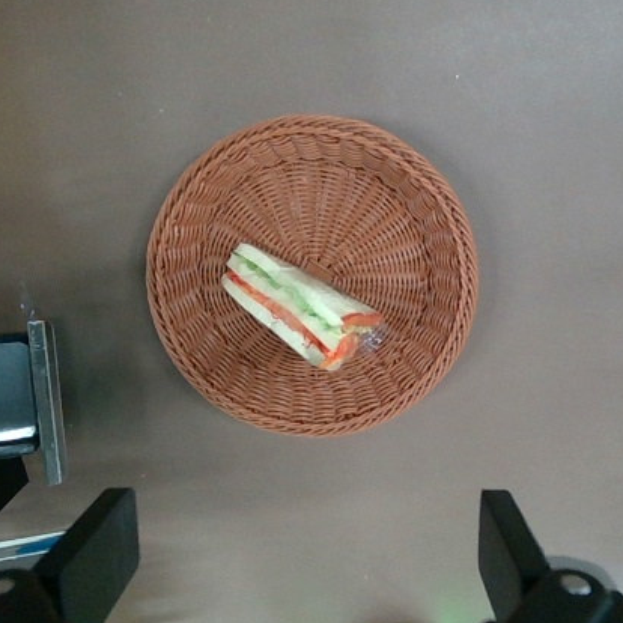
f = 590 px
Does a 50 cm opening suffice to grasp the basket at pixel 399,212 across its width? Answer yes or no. yes
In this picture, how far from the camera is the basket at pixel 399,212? roughly 54.1 cm
